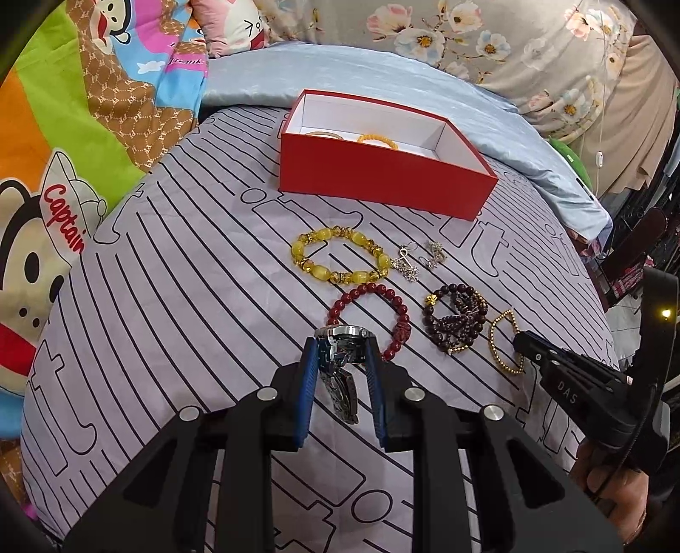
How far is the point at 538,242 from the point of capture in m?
0.29

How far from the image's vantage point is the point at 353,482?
12.0 cm

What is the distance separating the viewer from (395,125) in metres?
0.35

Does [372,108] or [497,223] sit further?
[372,108]

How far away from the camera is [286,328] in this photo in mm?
175

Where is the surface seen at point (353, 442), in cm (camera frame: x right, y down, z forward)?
(0.8, 10.1, 13.6)

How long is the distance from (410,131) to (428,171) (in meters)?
0.19

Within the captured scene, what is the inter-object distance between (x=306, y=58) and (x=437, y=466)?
3.105ft

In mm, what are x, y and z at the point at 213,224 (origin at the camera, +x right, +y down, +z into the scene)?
(-114, -47, 212)

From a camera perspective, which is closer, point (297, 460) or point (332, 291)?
point (297, 460)

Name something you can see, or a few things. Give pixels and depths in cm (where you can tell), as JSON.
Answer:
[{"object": "red bead bracelet", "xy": [391, 315]}, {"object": "silver watch", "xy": [347, 340], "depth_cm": 12.0}, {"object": "blue satin quilt", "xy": [255, 85], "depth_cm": 37.0}, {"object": "red box", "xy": [383, 179], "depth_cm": 24.1}, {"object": "yellow bead bracelet", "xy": [340, 255]}, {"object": "cartoon monkey blanket", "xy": [64, 149]}]

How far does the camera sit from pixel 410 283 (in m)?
0.22

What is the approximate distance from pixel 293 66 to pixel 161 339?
26.64 inches

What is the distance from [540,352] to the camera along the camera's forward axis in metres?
0.16

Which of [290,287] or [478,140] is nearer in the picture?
[290,287]

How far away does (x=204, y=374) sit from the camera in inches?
5.68

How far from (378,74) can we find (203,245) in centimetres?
73.6

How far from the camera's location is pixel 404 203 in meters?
0.27
